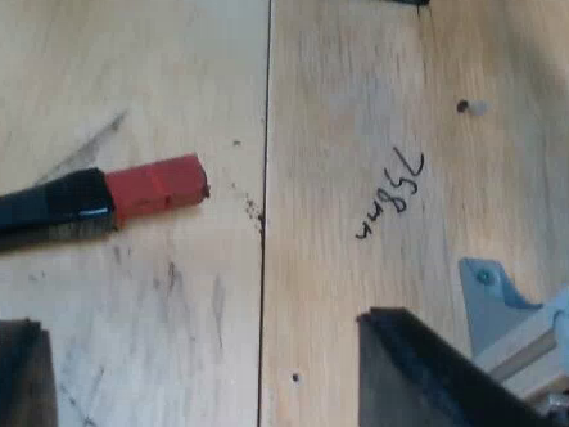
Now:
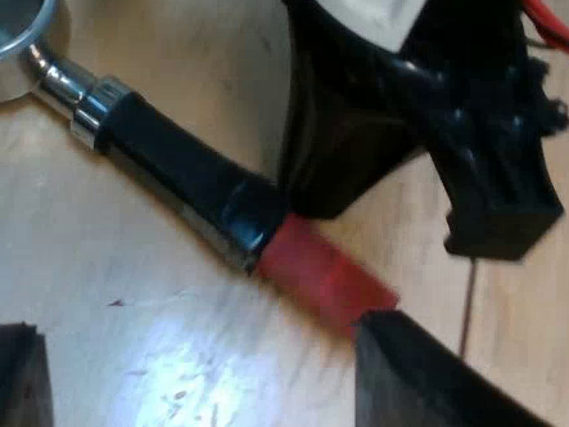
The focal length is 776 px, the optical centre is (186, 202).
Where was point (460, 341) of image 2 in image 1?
out of view
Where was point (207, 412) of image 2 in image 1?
out of view
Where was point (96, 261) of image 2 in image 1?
out of view
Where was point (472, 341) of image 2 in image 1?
out of view
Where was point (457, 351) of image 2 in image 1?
out of view
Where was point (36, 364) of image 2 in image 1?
on the gripper
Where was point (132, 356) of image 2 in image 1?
out of view
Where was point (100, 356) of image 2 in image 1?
out of view
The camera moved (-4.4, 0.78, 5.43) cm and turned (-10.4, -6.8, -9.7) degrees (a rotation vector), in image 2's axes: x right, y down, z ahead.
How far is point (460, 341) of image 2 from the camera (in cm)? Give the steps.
Same point in image 1: out of view, so can't triangulate
Estimated depth ≈ 28.3 cm
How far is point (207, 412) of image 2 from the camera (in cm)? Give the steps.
Same point in image 1: out of view, so can't triangulate
Estimated depth ≈ 26.6 cm
